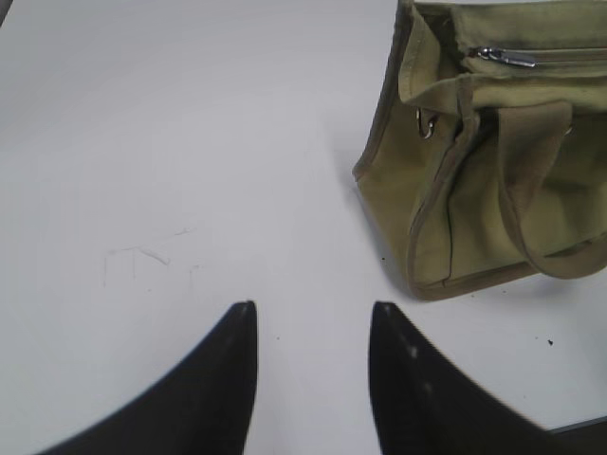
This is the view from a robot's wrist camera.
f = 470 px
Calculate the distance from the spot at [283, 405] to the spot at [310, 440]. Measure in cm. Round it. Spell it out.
Three centimetres.
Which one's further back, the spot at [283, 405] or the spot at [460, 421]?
The spot at [283, 405].
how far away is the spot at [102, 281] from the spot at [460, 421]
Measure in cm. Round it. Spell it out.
Forty-one centimetres.
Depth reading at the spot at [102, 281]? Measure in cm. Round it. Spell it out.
Forty-two centimetres.
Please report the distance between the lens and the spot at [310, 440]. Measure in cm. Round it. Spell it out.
Thirty-three centimetres.
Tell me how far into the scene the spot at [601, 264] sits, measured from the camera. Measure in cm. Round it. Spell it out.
Thirty-five centimetres.
